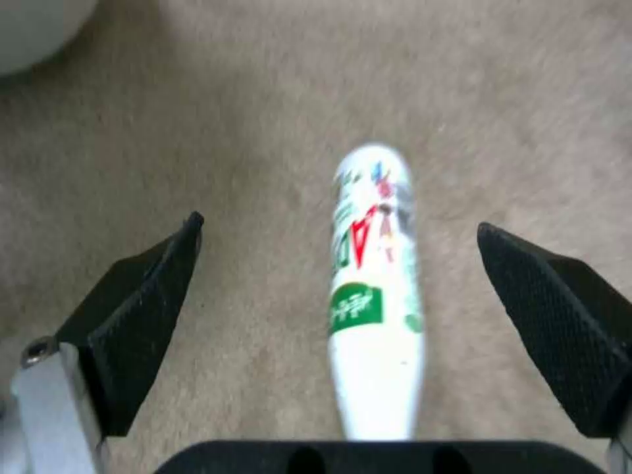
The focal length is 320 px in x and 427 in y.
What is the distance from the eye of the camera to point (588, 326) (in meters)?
0.074

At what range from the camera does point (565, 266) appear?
9.0cm

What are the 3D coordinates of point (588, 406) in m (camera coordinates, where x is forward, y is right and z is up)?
(0.075, 0.065, -0.030)

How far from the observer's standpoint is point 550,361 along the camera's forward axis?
8.7 cm

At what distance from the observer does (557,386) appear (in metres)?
0.085

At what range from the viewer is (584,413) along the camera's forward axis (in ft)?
0.250

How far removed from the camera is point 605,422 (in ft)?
0.237

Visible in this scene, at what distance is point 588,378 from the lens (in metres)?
0.075

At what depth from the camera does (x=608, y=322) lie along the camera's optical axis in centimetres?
7.3

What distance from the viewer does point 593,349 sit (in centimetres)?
7.3

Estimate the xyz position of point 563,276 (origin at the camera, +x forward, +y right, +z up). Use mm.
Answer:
(86, 67, -8)
